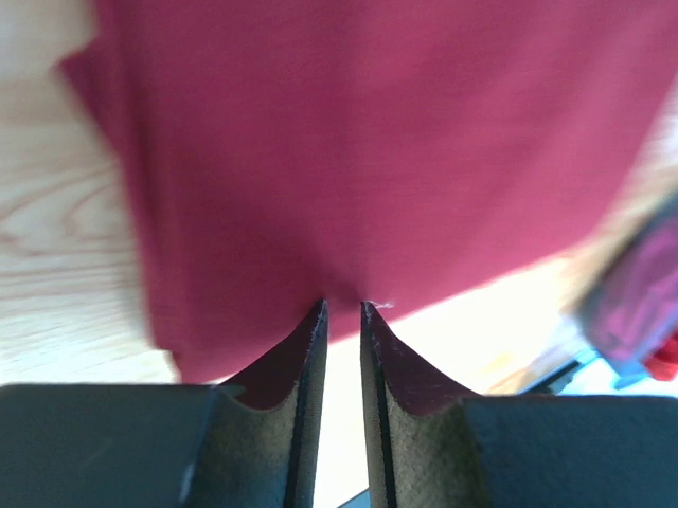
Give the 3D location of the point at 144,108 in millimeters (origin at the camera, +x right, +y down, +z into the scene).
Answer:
(-51, -38, 105)

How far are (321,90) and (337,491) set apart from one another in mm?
364

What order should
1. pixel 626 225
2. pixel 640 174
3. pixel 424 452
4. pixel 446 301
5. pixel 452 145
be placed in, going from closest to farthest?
pixel 424 452
pixel 452 145
pixel 446 301
pixel 640 174
pixel 626 225

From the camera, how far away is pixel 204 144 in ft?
0.386

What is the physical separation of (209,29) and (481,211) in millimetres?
167

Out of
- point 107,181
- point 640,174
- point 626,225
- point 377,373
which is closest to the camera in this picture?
point 377,373

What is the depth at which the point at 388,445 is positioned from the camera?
0.064 meters

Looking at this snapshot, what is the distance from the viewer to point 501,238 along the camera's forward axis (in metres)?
0.256

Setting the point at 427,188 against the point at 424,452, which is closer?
the point at 424,452

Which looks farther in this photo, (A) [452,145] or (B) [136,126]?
(A) [452,145]

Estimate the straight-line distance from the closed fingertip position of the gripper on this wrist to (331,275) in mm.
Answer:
37

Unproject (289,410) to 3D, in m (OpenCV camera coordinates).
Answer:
(-0.008, 0.023, 0.061)

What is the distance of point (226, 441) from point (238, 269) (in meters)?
0.121

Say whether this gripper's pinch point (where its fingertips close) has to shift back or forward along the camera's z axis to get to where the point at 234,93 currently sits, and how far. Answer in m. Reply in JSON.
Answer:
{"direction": "back", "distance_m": 0.034}

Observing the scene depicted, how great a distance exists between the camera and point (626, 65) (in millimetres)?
230

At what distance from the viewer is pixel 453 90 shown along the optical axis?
165 millimetres

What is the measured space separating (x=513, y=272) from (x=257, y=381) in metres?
0.262

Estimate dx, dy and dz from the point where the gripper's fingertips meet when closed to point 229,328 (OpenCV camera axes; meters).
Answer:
(-0.046, 0.008, 0.017)

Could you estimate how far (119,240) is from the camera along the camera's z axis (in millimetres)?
128

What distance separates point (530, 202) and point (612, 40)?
9.2 cm

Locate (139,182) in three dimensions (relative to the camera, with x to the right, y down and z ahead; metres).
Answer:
(-0.059, -0.021, 0.117)

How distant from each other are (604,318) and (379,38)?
42.4cm

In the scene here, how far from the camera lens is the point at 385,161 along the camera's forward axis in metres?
0.166

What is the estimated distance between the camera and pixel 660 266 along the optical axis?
0.388 metres

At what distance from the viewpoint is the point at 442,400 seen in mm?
72

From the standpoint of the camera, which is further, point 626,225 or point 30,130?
point 626,225

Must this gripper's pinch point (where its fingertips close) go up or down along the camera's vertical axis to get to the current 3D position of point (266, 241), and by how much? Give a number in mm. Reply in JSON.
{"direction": "up", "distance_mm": 26}
